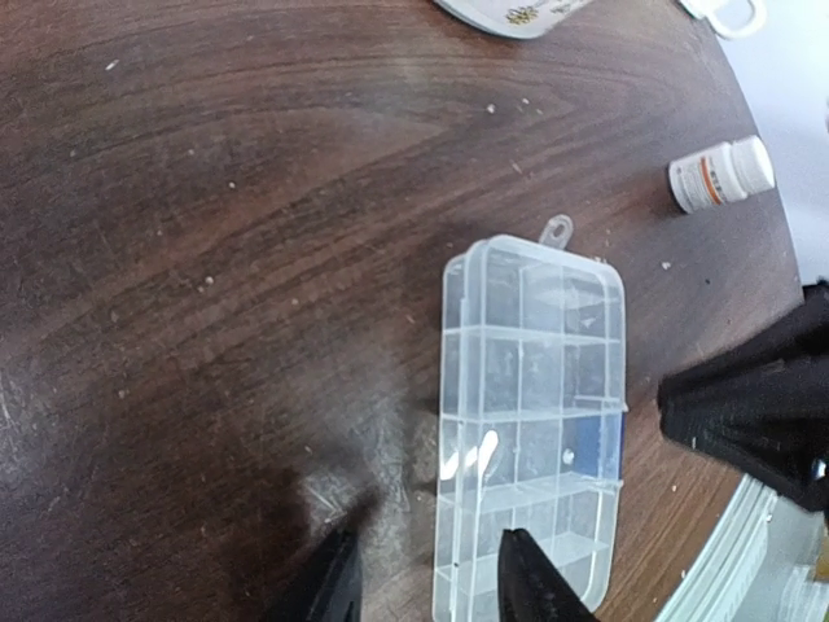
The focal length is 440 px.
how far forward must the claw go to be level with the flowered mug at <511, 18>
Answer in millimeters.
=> around 112 millimeters
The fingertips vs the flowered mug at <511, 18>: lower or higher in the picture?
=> lower
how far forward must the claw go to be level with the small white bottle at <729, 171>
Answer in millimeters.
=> around 140 millimeters
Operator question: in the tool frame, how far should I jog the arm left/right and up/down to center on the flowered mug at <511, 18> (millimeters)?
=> right by 30 millimeters and up by 137 millimeters
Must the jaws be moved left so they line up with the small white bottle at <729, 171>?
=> no
